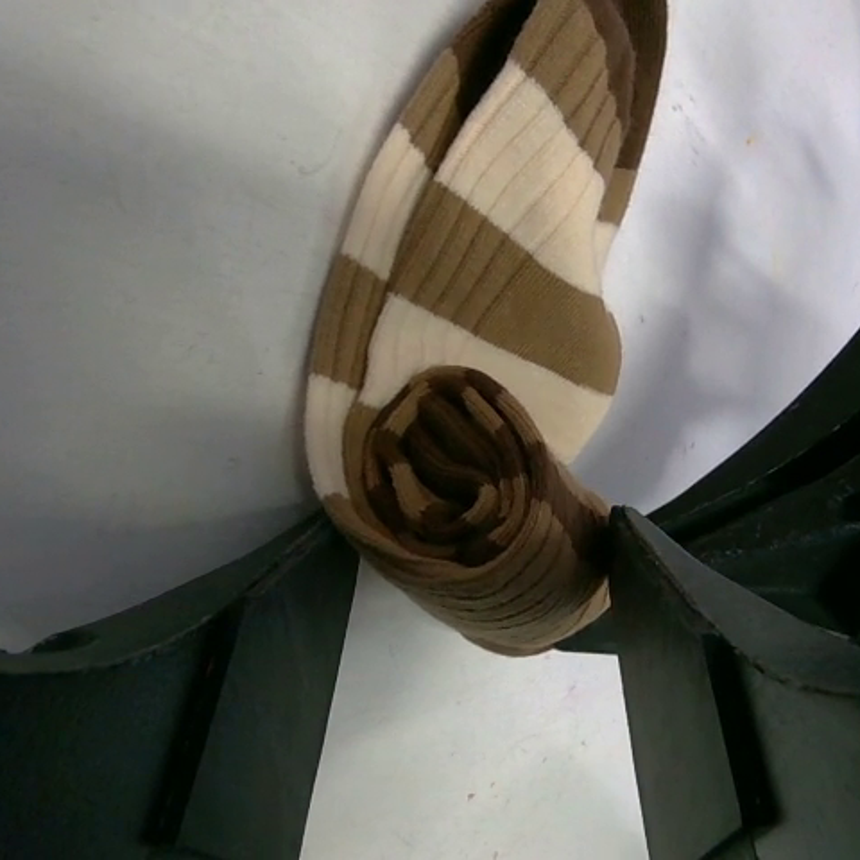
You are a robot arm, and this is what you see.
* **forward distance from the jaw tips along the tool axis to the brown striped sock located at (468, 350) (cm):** 3.0
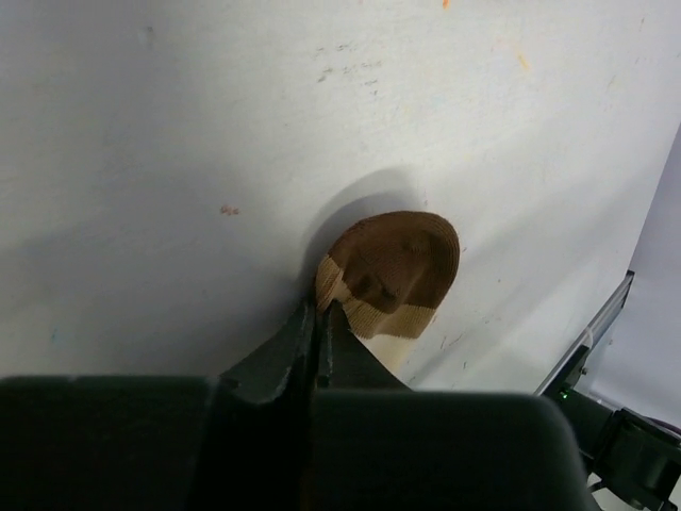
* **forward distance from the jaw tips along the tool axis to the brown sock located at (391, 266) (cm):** 1.9
